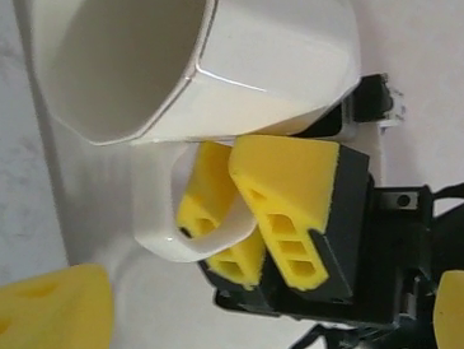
Q1. How far must the fingertips go to be at the handle seen at (154, 159)?
A1. 7.1 cm.

Q2. How far must the fingertips go to be at the white mug seen at (251, 32)?
A2. 7.1 cm.

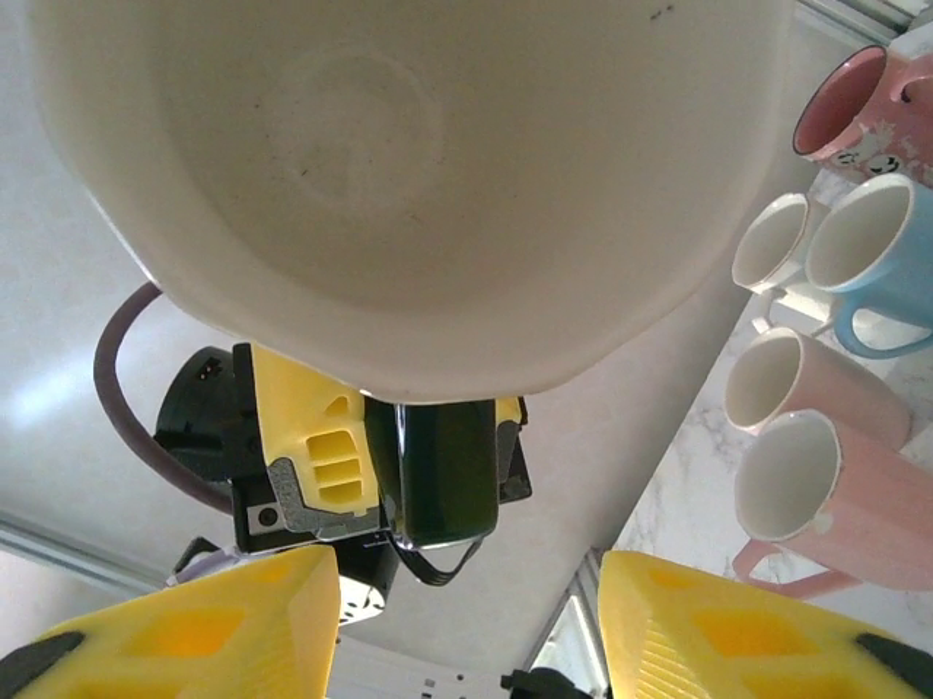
Q3. How far must the fingertips go to be at the light blue mug seen at (869, 255)?
A3. 40.9 cm.

Q4. How far must the fingertips go to be at the pale mug seen at (824, 494)?
A4. 29.7 cm.

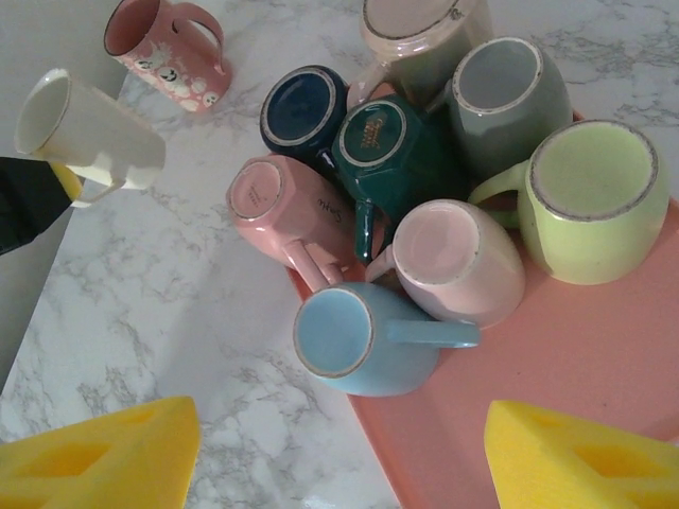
Q5. How far must the fingertips go to be at the pink tray seen at (590, 352)?
A5. 25.2 cm.

Q6. How far must the fingertips go to be at the light blue ceramic mug seen at (364, 339)?
A6. 15.3 cm.

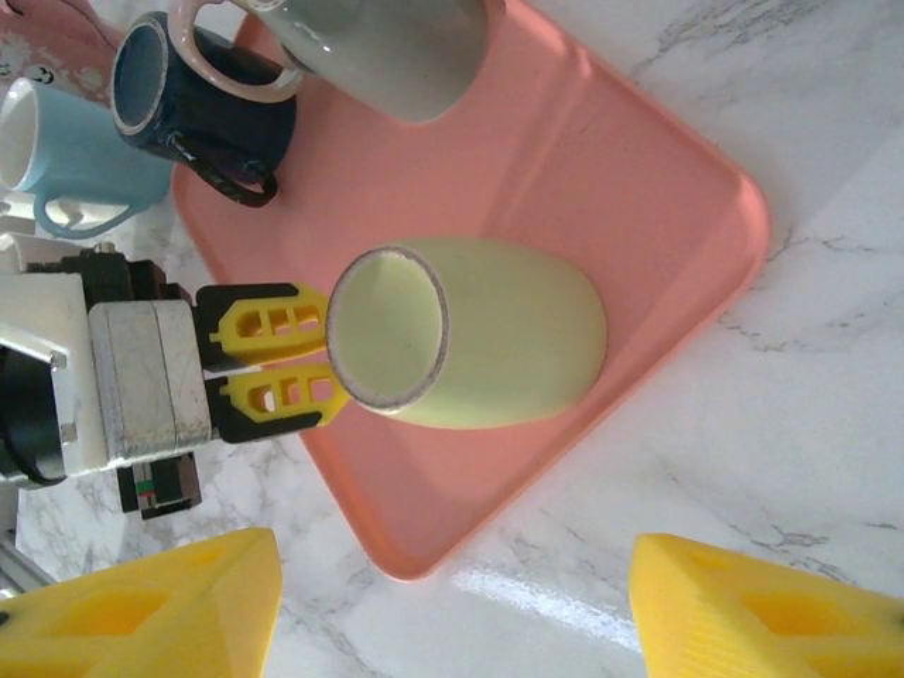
Q7. How far must the fingertips go to be at the handle seen at (271, 92)?
A7. 33.3 cm.

